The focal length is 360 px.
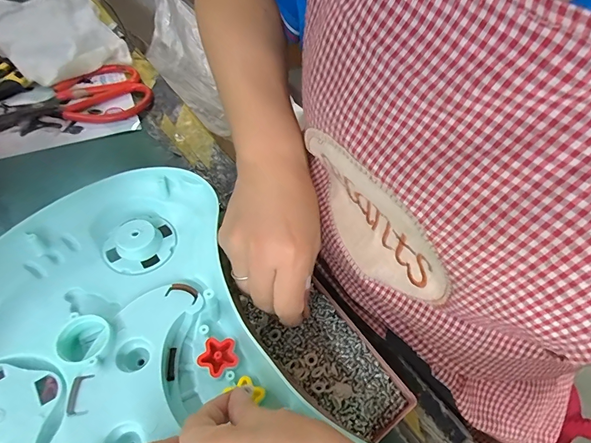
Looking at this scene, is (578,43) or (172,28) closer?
(578,43)

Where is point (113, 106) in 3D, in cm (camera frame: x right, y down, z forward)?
(-21.7, -13.8, 45.3)

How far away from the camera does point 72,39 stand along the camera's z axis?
0.485 meters

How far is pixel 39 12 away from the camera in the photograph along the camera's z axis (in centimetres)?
50.2

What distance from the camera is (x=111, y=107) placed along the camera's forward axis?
0.450 meters

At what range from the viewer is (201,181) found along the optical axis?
29.6cm

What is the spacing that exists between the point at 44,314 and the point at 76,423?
81 mm

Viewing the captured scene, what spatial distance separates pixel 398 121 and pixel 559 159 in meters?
0.065

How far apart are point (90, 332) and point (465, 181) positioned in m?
0.251

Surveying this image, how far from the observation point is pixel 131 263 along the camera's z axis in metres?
0.285

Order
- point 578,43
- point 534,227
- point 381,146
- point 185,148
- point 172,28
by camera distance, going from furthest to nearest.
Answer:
point 172,28 > point 185,148 > point 381,146 > point 534,227 > point 578,43

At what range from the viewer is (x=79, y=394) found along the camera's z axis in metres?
0.226

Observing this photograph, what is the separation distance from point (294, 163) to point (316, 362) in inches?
5.92

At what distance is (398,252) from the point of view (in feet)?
0.716

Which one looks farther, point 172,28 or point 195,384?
point 172,28

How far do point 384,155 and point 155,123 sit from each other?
351 millimetres

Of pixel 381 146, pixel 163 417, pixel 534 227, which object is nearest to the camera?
pixel 534 227

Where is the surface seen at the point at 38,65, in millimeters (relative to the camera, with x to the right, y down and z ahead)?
(-306, -187, 456)

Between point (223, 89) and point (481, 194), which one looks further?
point (223, 89)

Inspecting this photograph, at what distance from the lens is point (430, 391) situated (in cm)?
27.5

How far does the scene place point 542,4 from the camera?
0.112 meters

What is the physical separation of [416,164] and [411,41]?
5.1 centimetres

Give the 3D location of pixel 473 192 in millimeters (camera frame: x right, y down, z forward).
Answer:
(75, -12, 149)
